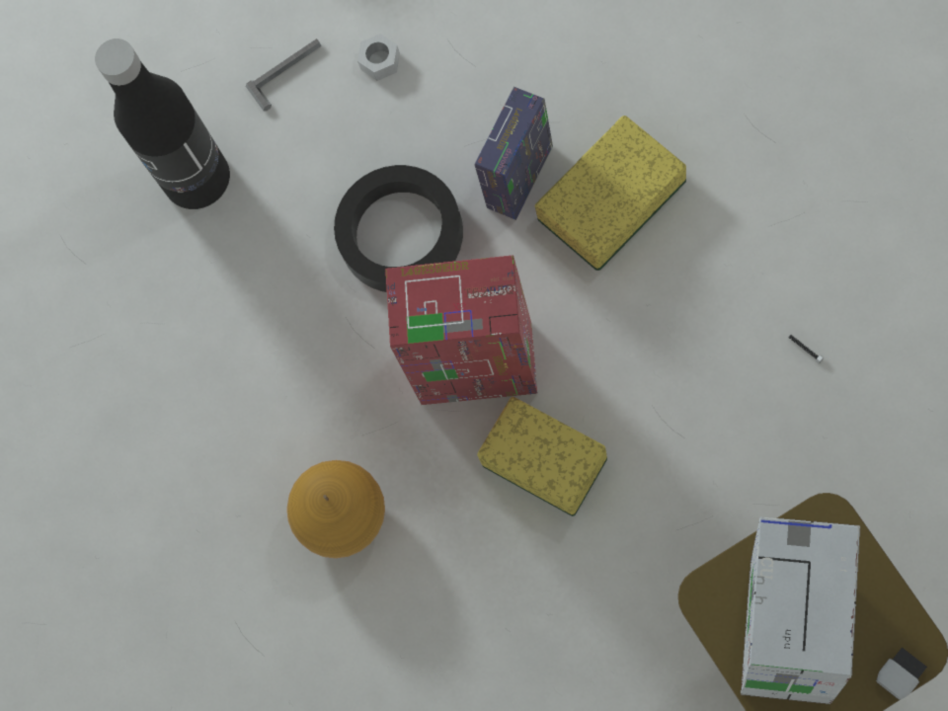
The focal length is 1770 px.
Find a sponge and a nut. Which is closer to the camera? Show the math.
Sponge: pixel (542, 455), depth ≈ 138.3 cm
Nut: pixel (376, 46), depth ≈ 153.7 cm
Depths: 138.3 < 153.7
Closer: sponge
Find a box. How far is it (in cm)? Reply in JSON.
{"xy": [514, 153], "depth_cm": 139.8}
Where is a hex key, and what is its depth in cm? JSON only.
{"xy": [276, 71], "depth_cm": 154.2}
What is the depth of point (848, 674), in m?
1.069
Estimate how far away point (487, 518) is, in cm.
141.3
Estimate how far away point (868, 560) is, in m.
1.248
